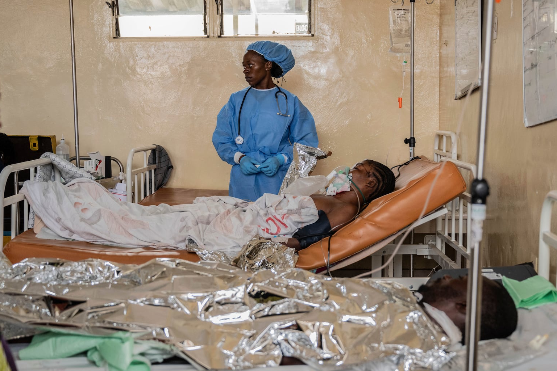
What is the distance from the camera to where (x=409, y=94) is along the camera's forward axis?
371 centimetres

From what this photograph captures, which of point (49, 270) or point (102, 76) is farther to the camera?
point (102, 76)

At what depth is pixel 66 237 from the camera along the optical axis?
234 cm

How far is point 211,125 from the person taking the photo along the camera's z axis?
3.88m

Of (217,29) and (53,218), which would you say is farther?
(217,29)

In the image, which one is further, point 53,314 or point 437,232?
point 437,232

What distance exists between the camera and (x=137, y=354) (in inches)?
45.0

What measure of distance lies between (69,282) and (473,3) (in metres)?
2.45

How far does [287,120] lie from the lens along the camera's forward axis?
3.15m

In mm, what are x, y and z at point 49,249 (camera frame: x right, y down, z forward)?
(-1033, 290, 2159)

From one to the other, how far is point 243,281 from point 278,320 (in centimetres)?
16

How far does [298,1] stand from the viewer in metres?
3.76

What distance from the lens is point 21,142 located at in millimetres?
3581

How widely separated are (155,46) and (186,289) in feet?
9.96

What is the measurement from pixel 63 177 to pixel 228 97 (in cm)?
150

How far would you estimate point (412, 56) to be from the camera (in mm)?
2949

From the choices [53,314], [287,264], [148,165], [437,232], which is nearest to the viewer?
[53,314]

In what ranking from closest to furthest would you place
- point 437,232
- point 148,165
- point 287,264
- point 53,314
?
point 53,314
point 287,264
point 437,232
point 148,165

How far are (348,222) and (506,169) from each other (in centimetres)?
77

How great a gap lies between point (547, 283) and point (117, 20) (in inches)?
141

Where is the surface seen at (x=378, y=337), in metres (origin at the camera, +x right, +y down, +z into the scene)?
(0.24, 0.36, 1.15)

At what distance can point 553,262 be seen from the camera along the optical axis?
1.79 metres

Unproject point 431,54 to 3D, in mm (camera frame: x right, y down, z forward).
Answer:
(1172, -1008, 3679)
